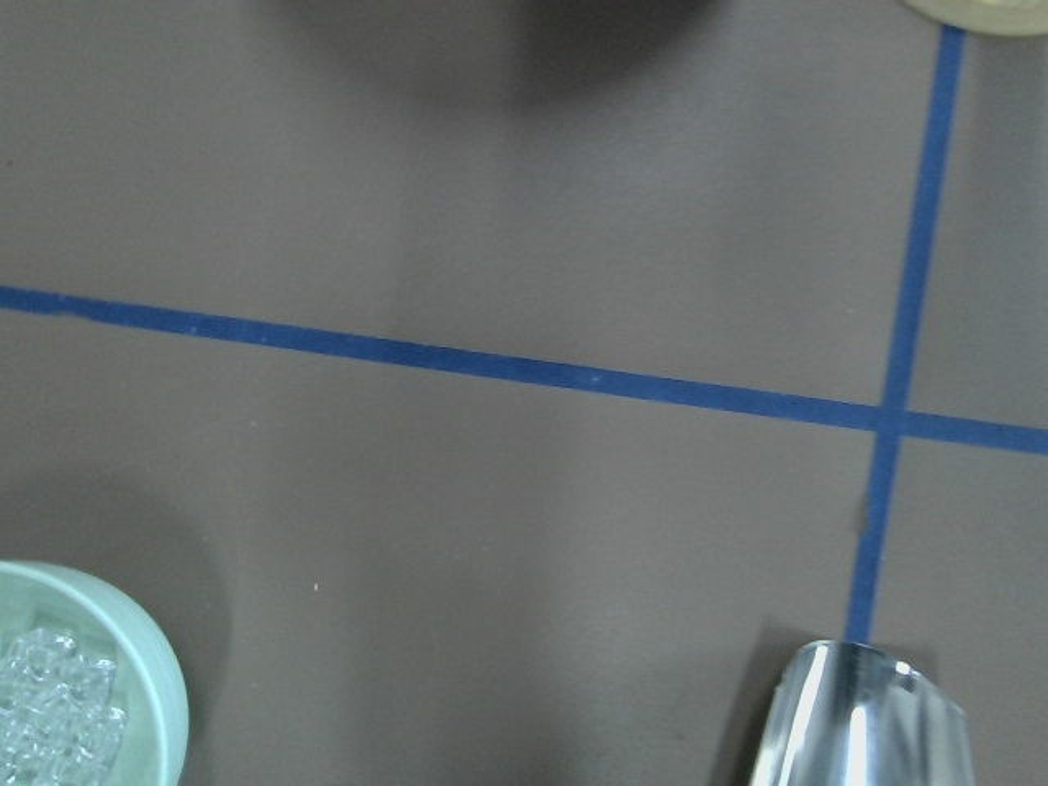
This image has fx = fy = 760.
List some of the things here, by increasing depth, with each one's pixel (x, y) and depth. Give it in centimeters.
1. light green bowl: [148, 685]; 27.2 cm
2. silver metal cup: [842, 713]; 28.8 cm

